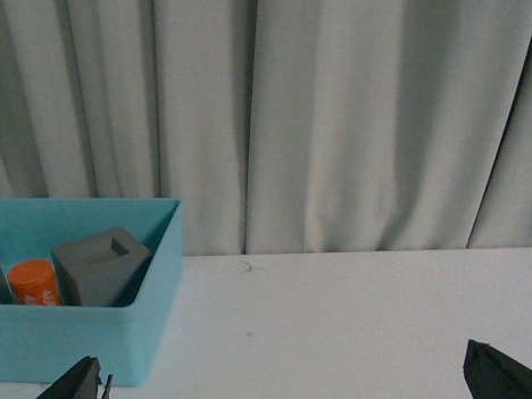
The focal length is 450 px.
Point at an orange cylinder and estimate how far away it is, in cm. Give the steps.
Pixel: (31, 279)
Edge pixels: (11, 290), (55, 280)
Size in pixels = √((55 - 11)² + (290 - 280)²) = 45 px
True size ≈ 4.4 cm
Depth = focal length · true size / size in pixels = 450 · 4.4 / 45 = 44.0 cm
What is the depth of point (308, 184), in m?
0.573
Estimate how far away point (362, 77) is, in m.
0.515
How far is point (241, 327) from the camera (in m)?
0.509
